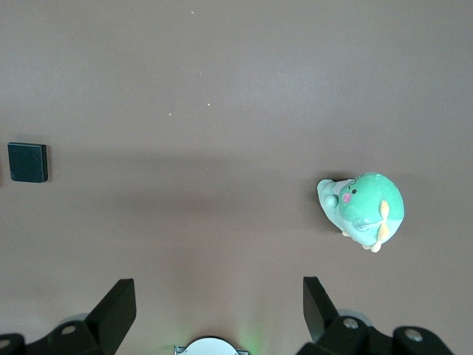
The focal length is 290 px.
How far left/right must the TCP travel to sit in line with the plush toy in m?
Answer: 0.214 to the right
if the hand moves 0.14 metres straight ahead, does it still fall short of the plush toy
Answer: Yep.
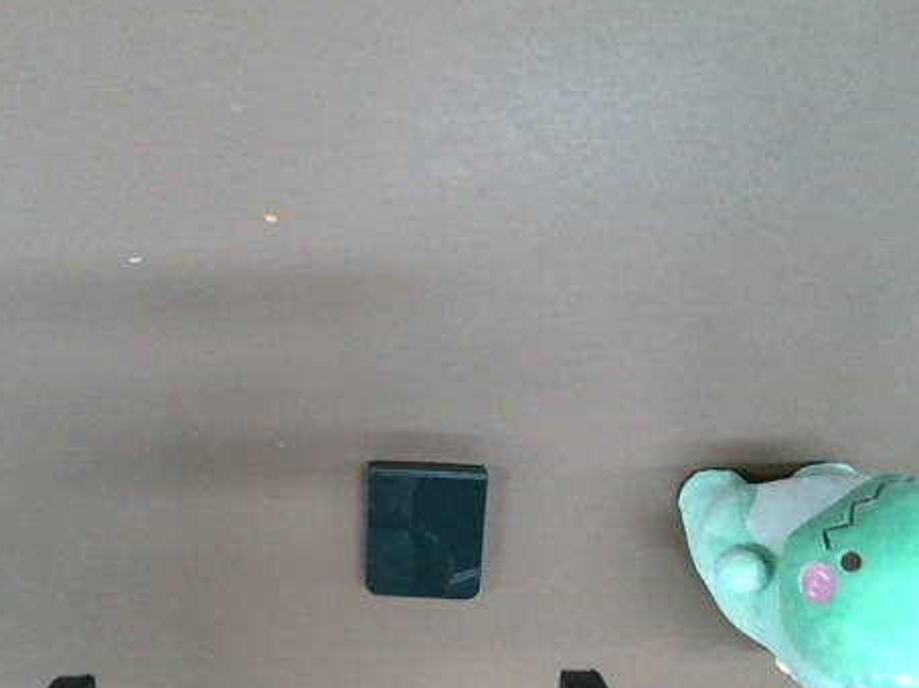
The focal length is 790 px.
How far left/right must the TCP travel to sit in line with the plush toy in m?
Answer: 0.209 to the right
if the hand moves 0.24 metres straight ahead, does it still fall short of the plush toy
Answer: Nope.
